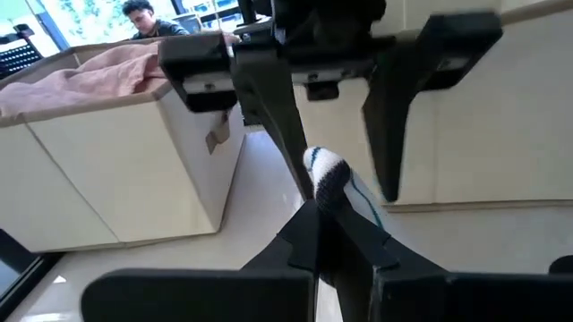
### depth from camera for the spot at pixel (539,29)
220 millimeters

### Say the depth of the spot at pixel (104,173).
339 millimeters

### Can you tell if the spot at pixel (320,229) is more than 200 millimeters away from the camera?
nope

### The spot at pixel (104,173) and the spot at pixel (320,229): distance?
339 millimeters

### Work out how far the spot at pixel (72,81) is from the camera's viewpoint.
378 millimeters

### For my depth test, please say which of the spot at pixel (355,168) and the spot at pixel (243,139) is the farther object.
the spot at pixel (243,139)

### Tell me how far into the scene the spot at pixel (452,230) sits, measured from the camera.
331 millimeters

